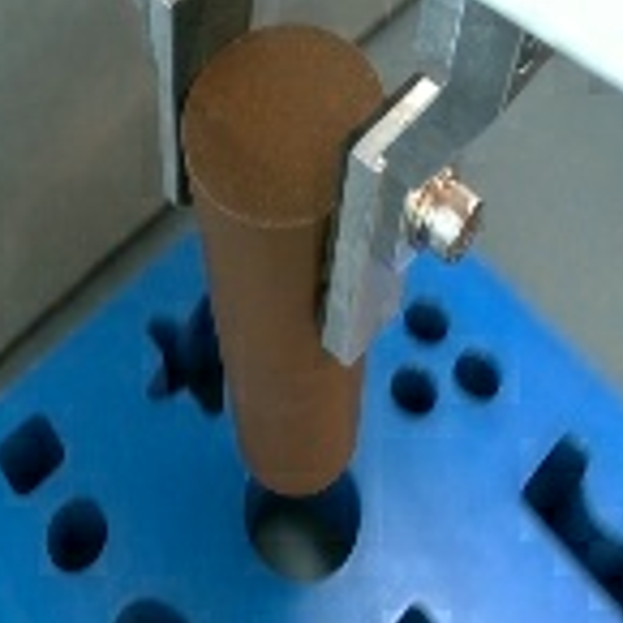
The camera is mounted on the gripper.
(1) Given point (277, 479) and point (212, 337), return the one closer to the camera.
Solution: point (277, 479)
(2) i need the depth for point (543, 371)
[millimetres] Roughly is fine. Digits only.
Solution: 281
(3) Point (259, 590) is how far from the camera? [millimetres] Roughly is fine. Digits only.
Solution: 232
(4) Is point (496, 479) less than 400 mm from the camera? Write 1 for yes and 0 for no.
Solution: 1
